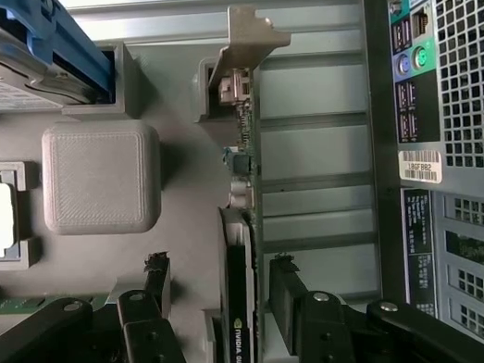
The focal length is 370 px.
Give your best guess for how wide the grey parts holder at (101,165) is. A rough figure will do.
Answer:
3 cm
